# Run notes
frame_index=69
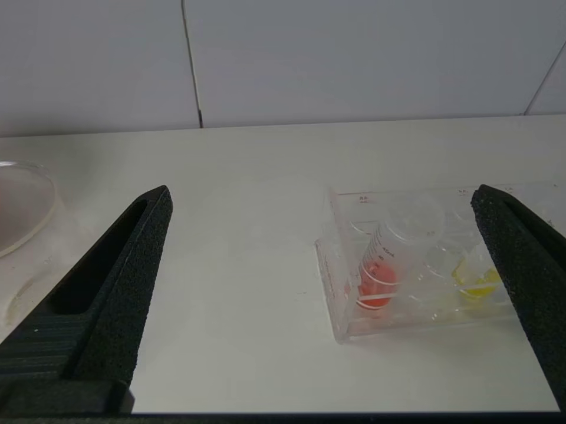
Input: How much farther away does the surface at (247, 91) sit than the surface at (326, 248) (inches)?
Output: 3.5 inches
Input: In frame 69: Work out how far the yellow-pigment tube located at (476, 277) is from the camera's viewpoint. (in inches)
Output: 9.8 inches
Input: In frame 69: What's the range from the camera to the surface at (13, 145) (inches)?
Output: 15.9 inches
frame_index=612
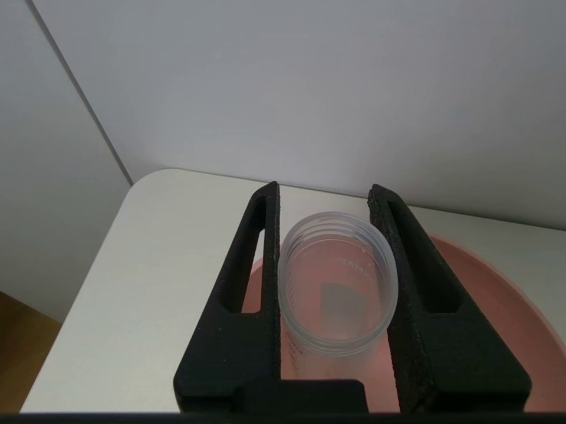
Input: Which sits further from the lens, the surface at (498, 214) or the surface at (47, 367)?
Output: the surface at (498, 214)
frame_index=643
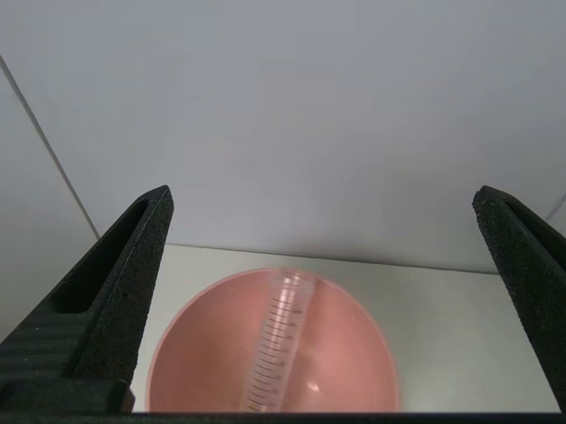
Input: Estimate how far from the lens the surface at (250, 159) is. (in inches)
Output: 11.1 inches
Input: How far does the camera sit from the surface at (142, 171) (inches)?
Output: 11.8 inches
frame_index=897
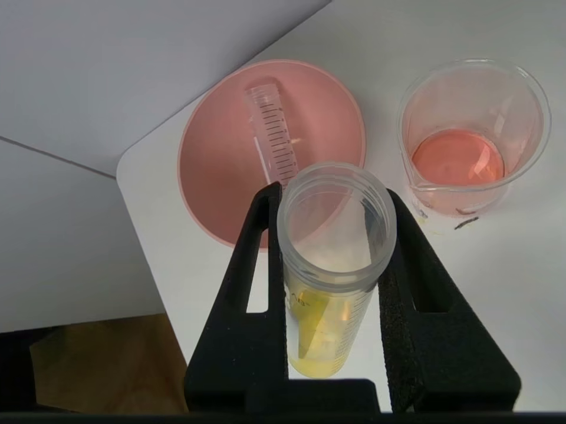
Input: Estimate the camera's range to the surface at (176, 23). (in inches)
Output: 12.4 inches
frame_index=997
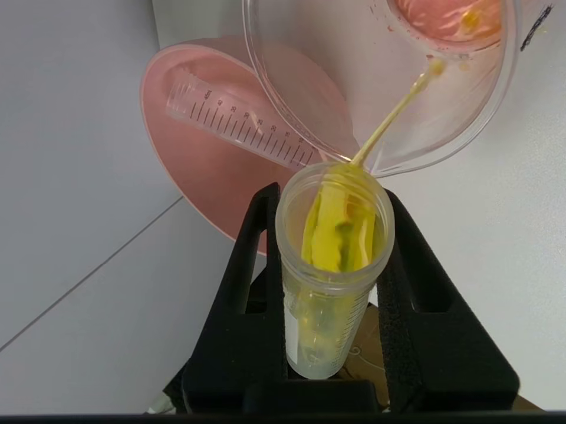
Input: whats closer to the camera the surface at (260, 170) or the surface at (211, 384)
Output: the surface at (211, 384)
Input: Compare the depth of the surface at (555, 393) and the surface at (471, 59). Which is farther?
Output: the surface at (555, 393)
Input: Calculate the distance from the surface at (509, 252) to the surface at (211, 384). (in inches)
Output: 9.7 inches
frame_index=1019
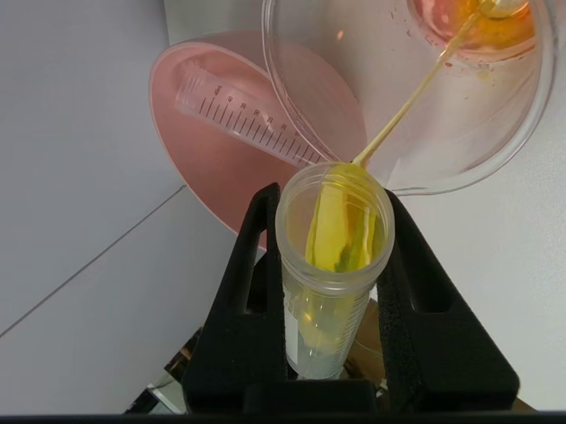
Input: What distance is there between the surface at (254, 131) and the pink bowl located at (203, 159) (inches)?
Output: 2.6 inches
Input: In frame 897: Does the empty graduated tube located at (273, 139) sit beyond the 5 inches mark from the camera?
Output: yes
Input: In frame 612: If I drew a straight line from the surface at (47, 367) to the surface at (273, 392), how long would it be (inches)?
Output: 8.4 inches
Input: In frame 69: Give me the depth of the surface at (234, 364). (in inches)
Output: 10.3 inches
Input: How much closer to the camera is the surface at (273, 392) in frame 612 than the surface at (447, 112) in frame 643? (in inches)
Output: 7.0 inches
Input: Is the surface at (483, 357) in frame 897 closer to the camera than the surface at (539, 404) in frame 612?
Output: yes
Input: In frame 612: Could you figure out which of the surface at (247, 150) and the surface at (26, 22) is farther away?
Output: the surface at (247, 150)
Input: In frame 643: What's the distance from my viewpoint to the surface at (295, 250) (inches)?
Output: 14.5 inches
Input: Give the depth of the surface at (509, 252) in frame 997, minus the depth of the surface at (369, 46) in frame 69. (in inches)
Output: -5.4 inches
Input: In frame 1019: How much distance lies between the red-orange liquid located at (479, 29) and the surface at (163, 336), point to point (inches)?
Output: 24.8 inches
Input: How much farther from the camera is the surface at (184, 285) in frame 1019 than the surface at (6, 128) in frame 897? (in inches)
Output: 11.2 inches
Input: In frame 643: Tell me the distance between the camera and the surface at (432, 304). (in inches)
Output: 13.4 inches
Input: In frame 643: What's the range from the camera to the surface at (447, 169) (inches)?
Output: 10.9 inches
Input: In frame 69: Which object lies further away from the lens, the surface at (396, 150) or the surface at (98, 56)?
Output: the surface at (396, 150)
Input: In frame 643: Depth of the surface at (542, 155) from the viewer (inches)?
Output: 10.3 inches
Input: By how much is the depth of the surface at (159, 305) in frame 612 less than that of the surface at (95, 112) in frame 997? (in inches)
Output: 2.5 inches
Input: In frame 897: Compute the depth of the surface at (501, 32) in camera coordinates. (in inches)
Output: 12.3 inches
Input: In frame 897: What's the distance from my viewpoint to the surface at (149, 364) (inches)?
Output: 48.4 inches
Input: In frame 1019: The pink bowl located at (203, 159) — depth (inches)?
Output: 11.4 inches
